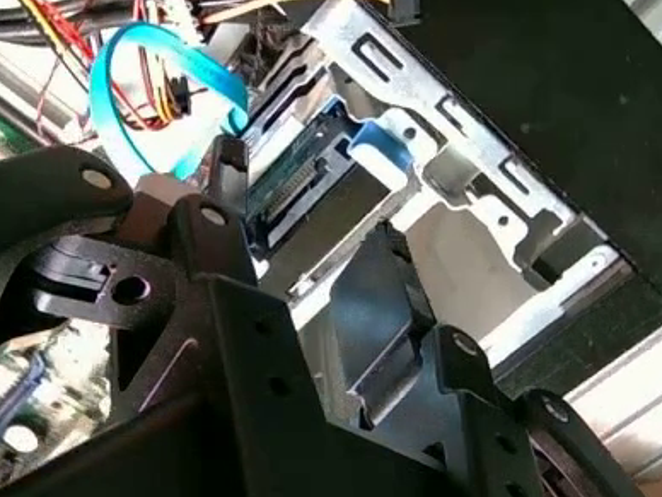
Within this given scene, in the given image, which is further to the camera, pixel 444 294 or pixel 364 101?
pixel 444 294

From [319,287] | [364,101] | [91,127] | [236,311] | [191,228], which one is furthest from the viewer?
[91,127]

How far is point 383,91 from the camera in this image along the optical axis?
0.16 metres

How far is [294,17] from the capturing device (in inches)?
5.89

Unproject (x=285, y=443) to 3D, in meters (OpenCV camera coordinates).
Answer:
(-0.005, 0.021, 0.074)

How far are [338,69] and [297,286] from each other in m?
0.06

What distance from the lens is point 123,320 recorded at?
0.11m

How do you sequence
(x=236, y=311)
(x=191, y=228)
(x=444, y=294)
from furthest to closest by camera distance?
(x=444, y=294) > (x=191, y=228) > (x=236, y=311)

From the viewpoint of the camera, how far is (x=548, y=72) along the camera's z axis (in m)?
0.15

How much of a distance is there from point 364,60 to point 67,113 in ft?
0.69

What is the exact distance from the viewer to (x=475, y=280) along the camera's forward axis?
249 mm

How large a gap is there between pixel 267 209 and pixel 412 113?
0.05m

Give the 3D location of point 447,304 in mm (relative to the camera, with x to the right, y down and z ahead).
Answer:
(43, 21, 257)

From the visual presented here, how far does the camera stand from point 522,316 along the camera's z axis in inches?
7.46

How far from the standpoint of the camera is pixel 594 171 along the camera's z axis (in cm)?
16.4

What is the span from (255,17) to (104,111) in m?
0.10

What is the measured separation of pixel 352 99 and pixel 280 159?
0.03 m

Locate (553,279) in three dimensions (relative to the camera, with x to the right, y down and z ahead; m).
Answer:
(0.058, 0.008, 0.184)

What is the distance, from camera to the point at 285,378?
83mm

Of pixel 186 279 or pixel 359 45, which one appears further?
pixel 359 45

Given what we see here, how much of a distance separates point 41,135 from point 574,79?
0.832 feet

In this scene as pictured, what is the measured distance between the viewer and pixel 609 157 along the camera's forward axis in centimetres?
16.3

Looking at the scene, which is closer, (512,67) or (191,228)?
(191,228)
